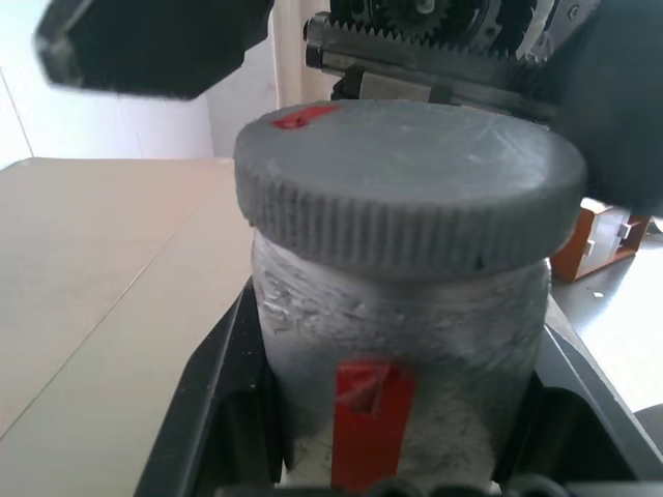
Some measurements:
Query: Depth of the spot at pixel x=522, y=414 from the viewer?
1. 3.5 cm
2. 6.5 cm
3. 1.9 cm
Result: 2
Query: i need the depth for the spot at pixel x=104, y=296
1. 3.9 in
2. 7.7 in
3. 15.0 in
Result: 3
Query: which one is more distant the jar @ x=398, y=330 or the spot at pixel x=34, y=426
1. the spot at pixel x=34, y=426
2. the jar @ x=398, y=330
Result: 1
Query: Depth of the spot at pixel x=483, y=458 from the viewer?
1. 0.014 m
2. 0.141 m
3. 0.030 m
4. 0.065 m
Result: 4
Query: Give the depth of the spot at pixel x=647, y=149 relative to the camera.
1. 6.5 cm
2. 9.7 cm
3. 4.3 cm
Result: 1
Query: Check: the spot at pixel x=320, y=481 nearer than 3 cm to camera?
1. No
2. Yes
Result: 1
